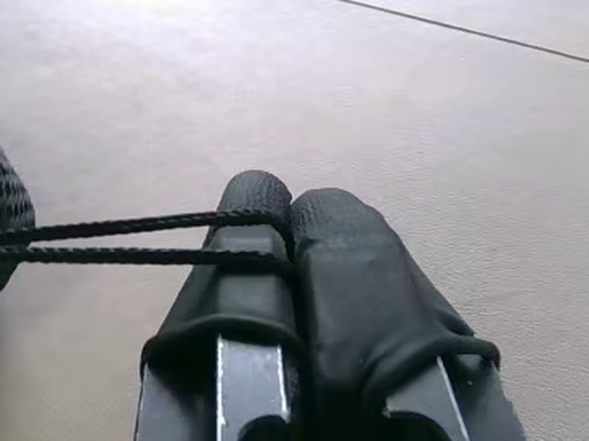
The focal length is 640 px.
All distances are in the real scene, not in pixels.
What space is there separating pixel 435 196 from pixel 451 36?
0.061m

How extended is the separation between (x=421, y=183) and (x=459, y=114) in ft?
0.085

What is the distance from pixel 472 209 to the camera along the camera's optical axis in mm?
151

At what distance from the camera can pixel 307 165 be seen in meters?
0.165

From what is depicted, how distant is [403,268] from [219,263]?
19 millimetres

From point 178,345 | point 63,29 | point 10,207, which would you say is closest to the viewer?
point 178,345

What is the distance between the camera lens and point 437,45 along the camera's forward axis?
187 millimetres

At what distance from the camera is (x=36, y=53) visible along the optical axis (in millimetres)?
208

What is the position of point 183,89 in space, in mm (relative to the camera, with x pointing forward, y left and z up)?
(189, 34, 40)

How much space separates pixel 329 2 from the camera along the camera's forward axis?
0.204m

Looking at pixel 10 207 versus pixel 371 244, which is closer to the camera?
pixel 371 244

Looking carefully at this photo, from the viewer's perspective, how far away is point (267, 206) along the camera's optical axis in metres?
0.079

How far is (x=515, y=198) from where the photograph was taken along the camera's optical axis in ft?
0.496

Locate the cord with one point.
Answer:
(101, 255)

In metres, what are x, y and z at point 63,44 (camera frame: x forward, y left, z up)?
(0.209, 0.081, 0.062)

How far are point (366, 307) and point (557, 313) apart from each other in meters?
0.083

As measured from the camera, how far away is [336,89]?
0.595 feet

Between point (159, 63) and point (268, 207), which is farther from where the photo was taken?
point (159, 63)
